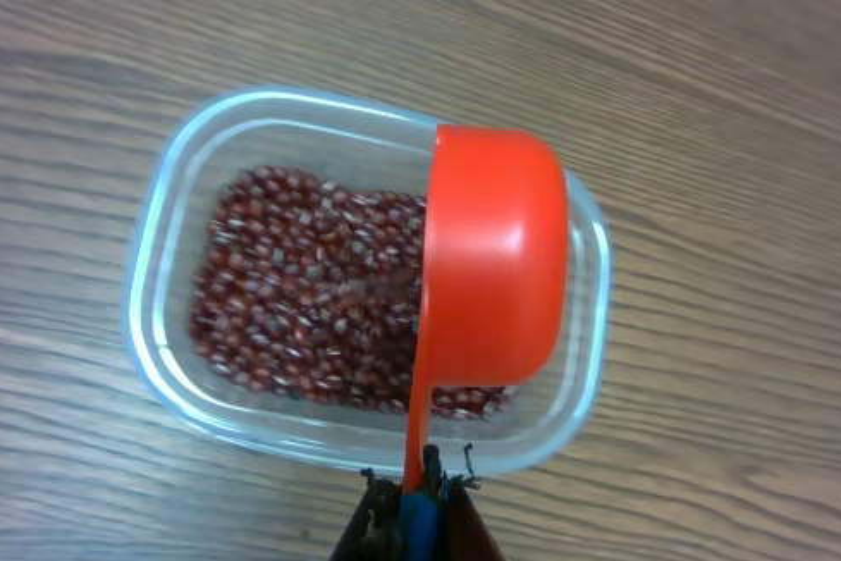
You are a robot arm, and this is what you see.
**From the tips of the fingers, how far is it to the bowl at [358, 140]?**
That's about 0.140 meters.

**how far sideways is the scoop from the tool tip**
From here, 0.012 meters to the right.

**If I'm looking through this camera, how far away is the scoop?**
Around 0.110 meters.

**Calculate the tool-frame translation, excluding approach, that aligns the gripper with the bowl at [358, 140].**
Shift 0.027 meters to the left and 0.043 meters up.

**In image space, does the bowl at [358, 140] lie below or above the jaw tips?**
The bowl at [358, 140] appears above the jaw tips in the photo.

